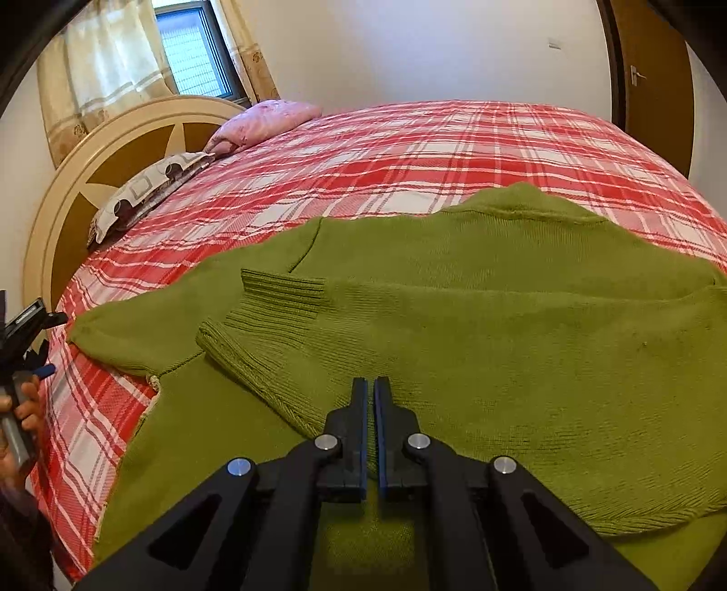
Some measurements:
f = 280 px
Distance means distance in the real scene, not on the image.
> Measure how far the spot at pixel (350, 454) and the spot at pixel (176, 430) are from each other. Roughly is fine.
~12 cm
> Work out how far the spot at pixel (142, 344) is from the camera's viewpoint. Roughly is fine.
~19 cm
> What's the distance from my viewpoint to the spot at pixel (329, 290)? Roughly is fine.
~17 cm
